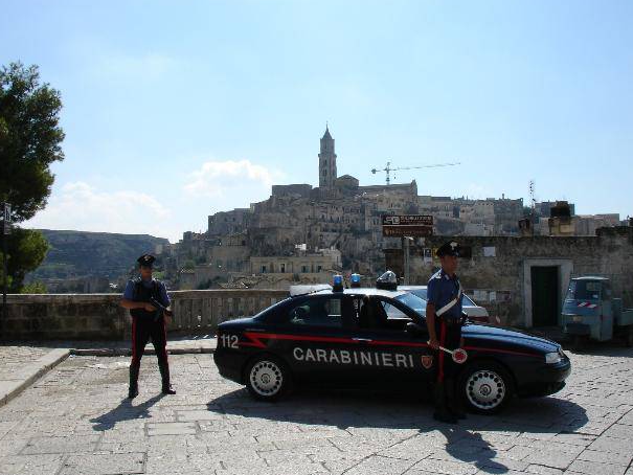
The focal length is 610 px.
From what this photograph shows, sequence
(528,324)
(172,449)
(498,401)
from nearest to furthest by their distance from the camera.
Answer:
(172,449) → (498,401) → (528,324)

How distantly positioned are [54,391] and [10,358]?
2.66 meters

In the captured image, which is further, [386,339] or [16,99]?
[16,99]

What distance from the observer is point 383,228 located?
48.8 ft

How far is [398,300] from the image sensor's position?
7.53 m

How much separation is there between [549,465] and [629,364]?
21.7 ft

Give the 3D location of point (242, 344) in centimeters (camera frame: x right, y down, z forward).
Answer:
(-93, 135, 767)

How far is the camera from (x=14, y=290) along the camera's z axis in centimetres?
1842

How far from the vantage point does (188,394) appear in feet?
26.1

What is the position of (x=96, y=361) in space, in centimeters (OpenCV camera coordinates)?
(-386, 218, 1069)

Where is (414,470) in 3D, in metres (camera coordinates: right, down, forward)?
(0.79, 1.87, 4.92)

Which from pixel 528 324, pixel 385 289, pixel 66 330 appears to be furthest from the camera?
pixel 528 324

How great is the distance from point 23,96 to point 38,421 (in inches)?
496

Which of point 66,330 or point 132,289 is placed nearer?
point 132,289

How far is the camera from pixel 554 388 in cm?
690

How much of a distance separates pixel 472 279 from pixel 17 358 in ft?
34.7

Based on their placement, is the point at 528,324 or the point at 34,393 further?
the point at 528,324

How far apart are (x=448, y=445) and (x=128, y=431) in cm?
316

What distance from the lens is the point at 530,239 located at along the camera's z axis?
51.2 feet

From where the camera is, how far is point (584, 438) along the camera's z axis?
5.85 meters

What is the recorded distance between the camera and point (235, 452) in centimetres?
548

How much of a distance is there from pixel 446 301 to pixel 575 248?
10.3 metres

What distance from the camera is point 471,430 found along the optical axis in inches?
246
